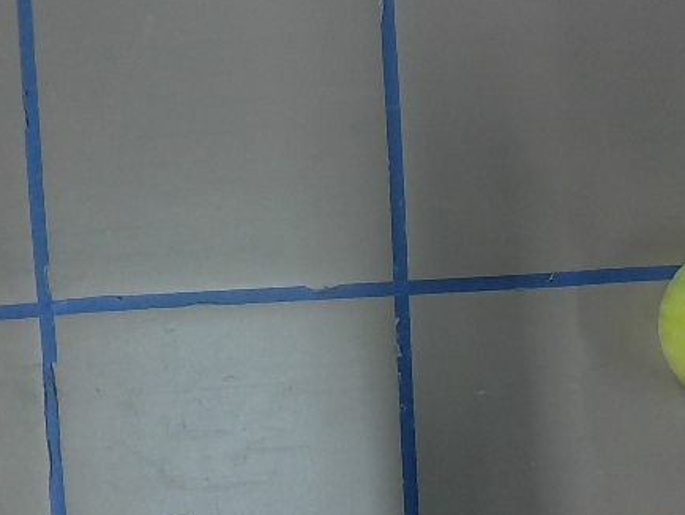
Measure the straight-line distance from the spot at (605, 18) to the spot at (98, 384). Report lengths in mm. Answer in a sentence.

It's about 419 mm.

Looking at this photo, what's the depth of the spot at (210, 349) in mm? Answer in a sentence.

The spot at (210, 349) sits about 494 mm away.

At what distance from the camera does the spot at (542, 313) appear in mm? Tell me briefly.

491 mm, roughly.

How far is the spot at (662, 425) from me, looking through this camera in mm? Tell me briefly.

493 mm from the camera.

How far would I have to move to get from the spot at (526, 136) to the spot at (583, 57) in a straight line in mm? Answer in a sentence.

I get 64 mm.

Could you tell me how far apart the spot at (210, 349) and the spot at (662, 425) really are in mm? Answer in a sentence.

They're about 312 mm apart.

